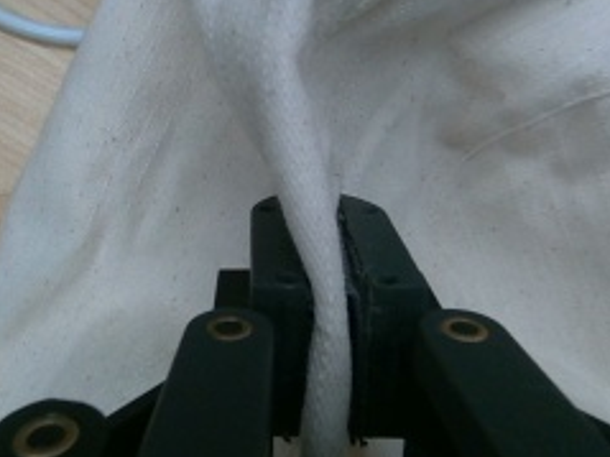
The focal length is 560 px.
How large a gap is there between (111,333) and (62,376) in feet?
0.050

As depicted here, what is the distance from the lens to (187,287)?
14.5cm

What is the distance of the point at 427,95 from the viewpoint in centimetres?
13.5

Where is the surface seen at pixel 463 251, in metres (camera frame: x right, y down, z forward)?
(0.043, 0.006, 0.157)

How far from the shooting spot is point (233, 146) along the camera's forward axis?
0.144 m

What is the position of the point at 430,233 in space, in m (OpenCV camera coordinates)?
(0.035, 0.001, 0.158)

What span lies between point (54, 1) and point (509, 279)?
0.171m

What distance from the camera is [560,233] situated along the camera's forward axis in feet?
0.470

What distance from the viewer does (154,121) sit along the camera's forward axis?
0.460 ft

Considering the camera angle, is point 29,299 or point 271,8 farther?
point 29,299

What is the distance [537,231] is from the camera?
0.480 ft

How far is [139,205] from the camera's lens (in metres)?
0.143

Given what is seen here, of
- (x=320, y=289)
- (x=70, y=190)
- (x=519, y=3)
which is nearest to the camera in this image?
(x=320, y=289)

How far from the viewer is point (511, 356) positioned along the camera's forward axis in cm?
6.9

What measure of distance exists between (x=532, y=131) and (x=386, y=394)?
90mm

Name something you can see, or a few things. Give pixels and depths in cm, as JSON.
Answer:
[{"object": "fabric", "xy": [317, 269], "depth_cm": 8.2}]

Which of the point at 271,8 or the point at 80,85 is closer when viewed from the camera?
the point at 271,8
